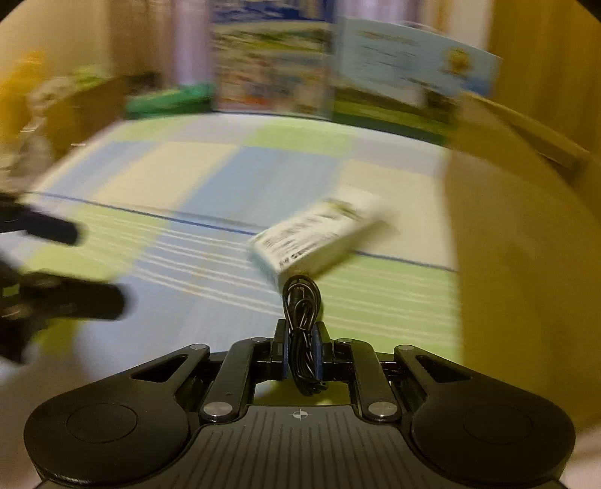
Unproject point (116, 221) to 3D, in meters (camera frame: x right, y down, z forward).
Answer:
(-0.195, -0.041, 0.252)

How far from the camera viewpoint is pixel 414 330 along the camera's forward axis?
181 millimetres

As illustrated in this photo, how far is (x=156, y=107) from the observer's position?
18.61 inches

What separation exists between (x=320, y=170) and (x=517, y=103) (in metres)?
0.533

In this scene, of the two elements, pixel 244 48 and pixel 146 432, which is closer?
pixel 146 432

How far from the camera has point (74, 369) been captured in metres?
0.138

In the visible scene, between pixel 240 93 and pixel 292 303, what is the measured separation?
46.2 centimetres

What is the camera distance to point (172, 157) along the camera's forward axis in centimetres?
35.0

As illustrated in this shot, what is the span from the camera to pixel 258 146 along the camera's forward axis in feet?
1.222

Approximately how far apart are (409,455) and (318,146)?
0.392 metres

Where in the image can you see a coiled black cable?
(302, 320)

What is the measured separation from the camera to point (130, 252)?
0.222m

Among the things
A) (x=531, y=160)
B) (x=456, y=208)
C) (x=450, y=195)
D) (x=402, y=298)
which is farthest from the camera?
(x=450, y=195)

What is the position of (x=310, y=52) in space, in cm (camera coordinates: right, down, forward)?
(1.7, -34.4, 37.5)

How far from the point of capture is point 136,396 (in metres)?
0.053

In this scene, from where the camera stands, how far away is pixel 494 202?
0.493 feet

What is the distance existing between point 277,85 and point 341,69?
0.117 metres

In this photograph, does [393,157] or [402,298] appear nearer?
[402,298]
